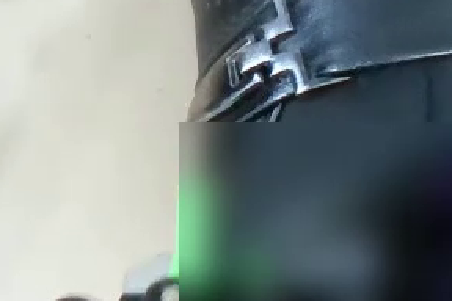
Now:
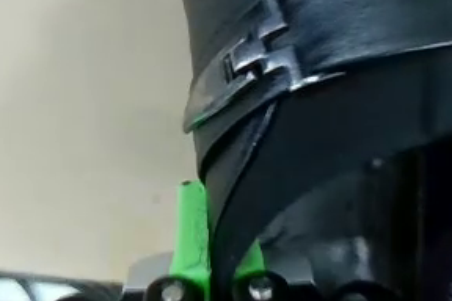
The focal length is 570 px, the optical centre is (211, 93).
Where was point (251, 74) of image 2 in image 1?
moved
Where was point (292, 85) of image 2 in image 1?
moved
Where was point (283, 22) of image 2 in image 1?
moved
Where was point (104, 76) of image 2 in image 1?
out of view
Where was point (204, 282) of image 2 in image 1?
on the gripper
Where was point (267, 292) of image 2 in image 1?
on the gripper
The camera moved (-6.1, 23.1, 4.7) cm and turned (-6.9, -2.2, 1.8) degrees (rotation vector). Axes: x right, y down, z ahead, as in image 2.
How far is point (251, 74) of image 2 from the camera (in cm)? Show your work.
Same point in image 1: it moved, so can't triangulate
Estimated depth: about 11.4 cm
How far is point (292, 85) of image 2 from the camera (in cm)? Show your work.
Same point in image 1: it moved, so can't triangulate
Estimated depth: about 10.9 cm
